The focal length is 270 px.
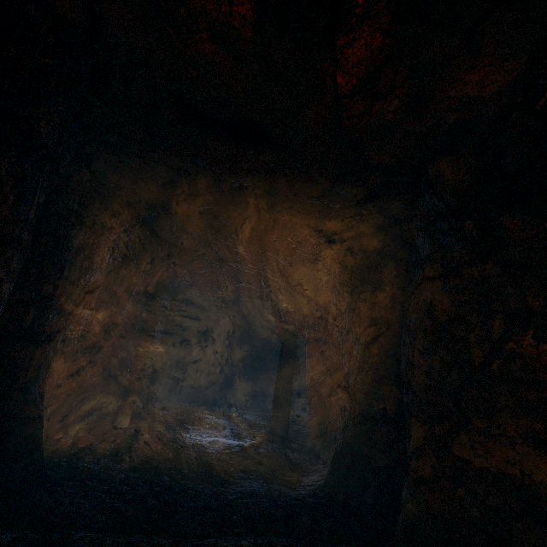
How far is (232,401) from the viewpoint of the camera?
39.9 feet

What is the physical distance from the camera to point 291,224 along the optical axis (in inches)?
212

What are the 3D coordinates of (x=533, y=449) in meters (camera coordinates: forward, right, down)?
(2.33, 2.22, 1.50)

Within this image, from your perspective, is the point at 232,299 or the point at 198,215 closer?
the point at 198,215

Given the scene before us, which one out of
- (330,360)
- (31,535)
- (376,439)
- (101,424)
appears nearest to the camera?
(31,535)

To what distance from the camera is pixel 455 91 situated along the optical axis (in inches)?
105

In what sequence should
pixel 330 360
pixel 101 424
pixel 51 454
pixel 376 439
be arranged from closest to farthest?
pixel 376 439 → pixel 51 454 → pixel 330 360 → pixel 101 424

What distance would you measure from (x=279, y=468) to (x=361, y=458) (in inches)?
79.1

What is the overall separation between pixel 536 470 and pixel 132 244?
714 cm

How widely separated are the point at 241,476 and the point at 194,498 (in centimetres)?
131

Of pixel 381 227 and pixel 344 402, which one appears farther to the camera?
pixel 344 402

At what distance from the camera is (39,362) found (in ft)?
12.2

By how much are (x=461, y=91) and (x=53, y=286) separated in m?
5.42

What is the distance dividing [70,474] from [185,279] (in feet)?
23.4

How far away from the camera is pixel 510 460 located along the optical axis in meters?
2.42

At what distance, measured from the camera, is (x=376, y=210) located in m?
4.61

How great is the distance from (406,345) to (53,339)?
17.0 feet

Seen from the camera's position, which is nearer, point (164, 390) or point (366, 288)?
point (366, 288)

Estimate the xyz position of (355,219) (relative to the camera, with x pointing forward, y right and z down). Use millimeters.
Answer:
(4867, 1468, -966)

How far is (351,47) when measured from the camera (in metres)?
2.37

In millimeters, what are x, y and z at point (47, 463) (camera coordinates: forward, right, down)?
(4137, -3419, 2876)

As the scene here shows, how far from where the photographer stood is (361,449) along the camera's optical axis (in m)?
4.09

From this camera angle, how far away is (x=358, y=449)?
4.11m
